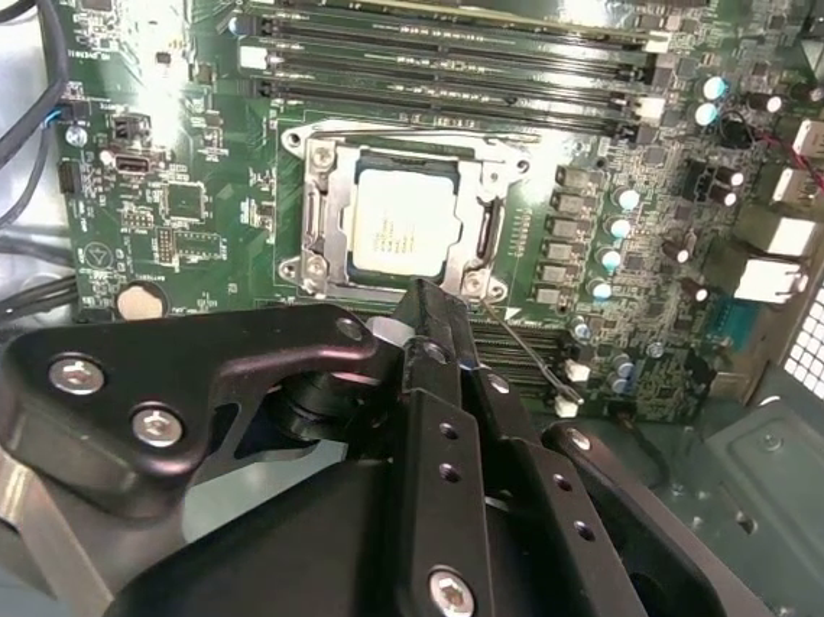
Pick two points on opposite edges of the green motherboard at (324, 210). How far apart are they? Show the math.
Physical span: about 29.6 cm
Edges: (68, 210), (769, 210)
Span in the image = 769 - 68 = 701 px
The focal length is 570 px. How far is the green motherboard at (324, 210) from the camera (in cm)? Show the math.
Distance from the camera = focal length * physical span / span in the image = 570 * 29.6 / 701 = 24.1 cm
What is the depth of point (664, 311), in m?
0.269
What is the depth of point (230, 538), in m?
0.067
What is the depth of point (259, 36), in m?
0.211
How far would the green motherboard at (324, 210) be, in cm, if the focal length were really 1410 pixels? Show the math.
Distance from the camera = focal length * physical span / span in the image = 1410 * 29.6 / 701 = 59.5 cm
